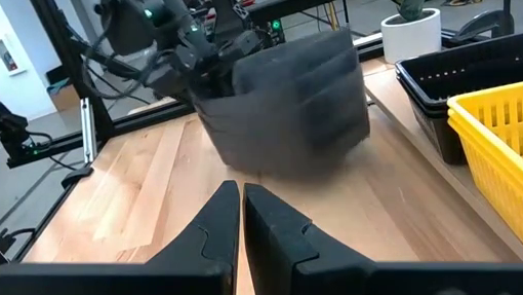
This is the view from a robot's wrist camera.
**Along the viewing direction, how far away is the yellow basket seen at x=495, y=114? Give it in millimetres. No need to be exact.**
229

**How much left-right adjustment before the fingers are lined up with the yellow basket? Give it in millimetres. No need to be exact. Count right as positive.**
+186

